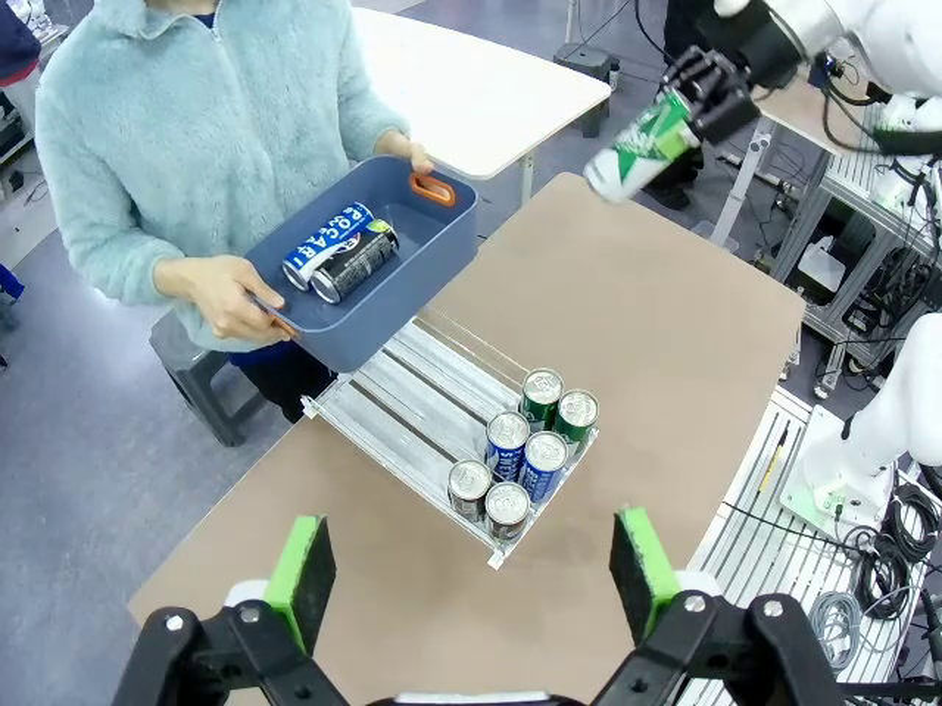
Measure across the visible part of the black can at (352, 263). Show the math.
Real size: about 12.5 cm
Edges: (317, 294), (392, 229)
Apparent size = sqrt((392 - 317)^2 + (294 - 229)^2) = 99 px
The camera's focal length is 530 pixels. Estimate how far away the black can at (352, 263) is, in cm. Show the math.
Distance from the camera = focal length * real size / apparent size = 530 * 12.5 / 99 = 66.9 cm
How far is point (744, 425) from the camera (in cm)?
78.5
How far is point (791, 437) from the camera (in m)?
0.92
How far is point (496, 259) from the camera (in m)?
0.97
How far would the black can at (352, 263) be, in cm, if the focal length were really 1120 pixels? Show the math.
Distance from the camera = focal length * real size / apparent size = 1120 * 12.5 / 99 = 141.4 cm
